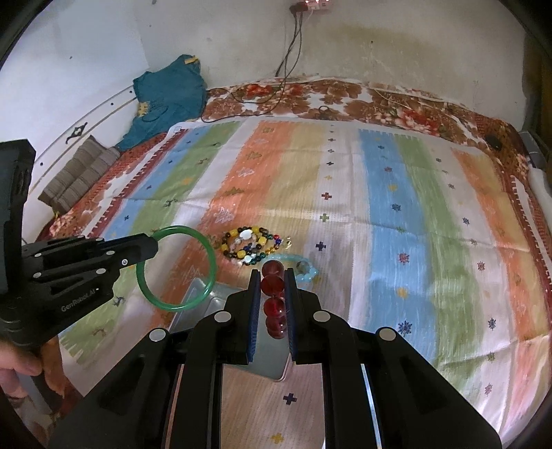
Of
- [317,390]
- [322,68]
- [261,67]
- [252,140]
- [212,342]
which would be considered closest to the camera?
[212,342]

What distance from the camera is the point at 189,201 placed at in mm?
436

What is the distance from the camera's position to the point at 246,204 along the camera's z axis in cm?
41.4

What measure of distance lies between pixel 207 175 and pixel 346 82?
2.338ft

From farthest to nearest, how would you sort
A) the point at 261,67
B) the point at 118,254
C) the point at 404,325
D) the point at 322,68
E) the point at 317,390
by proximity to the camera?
the point at 261,67, the point at 322,68, the point at 404,325, the point at 317,390, the point at 118,254

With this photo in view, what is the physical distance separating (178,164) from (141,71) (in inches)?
36.57

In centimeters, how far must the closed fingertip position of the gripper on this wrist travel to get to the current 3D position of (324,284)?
18.4

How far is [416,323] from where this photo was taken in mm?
229

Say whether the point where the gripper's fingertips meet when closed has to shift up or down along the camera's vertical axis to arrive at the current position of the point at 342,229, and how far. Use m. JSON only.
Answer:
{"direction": "up", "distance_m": 0.030}

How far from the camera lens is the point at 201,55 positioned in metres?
0.79

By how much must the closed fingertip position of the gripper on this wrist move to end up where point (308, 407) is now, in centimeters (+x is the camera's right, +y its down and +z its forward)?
(3.8, 17.7, 5.1)

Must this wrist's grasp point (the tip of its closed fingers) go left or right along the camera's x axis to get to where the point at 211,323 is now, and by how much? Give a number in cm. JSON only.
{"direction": "left", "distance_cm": 2.5}

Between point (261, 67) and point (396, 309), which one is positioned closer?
point (396, 309)

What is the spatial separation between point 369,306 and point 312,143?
1.420 ft

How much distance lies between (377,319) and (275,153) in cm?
43.4

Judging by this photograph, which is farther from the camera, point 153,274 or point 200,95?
point 200,95

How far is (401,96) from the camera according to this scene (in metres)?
0.63

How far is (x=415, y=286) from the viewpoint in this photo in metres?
0.27

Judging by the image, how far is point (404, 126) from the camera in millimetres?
583

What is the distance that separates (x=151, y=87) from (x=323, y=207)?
1109 mm

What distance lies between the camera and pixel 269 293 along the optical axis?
12.0cm

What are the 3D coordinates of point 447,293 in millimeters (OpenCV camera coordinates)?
(276, 107, 244)

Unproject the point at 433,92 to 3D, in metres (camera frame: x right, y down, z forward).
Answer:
(0.705, -0.595, 0.602)

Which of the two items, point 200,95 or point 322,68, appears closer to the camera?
point 322,68

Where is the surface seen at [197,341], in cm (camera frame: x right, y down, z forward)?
(-2.7, 4.0, 6.1)

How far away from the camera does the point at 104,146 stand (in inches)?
28.70

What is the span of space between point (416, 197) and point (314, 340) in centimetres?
43.5
